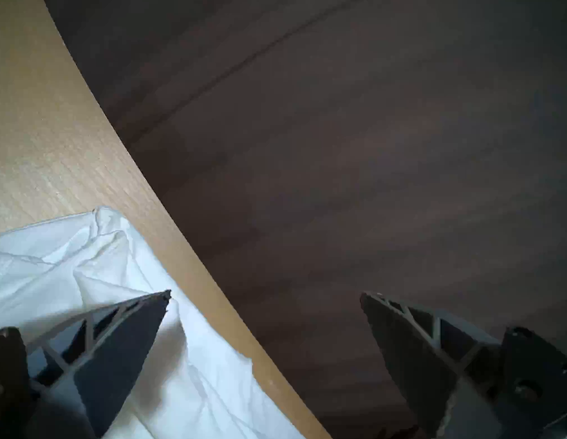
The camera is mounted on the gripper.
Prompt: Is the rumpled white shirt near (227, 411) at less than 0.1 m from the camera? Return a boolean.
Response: false

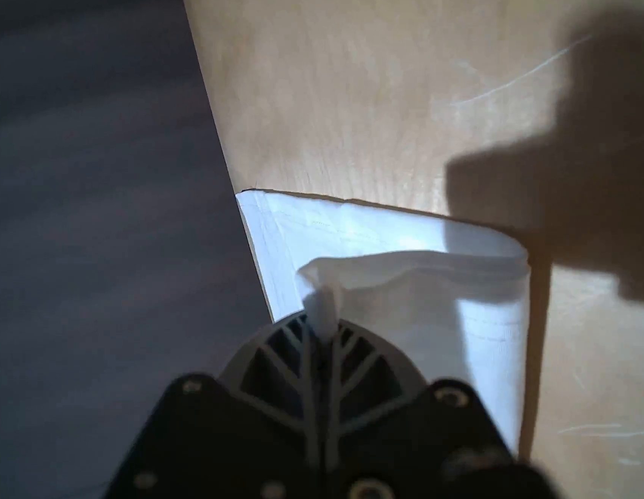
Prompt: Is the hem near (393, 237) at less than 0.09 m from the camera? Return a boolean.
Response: false

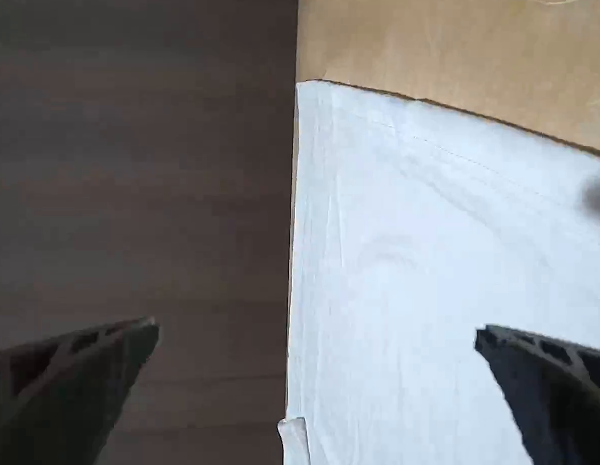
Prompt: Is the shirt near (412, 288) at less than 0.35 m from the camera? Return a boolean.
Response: true

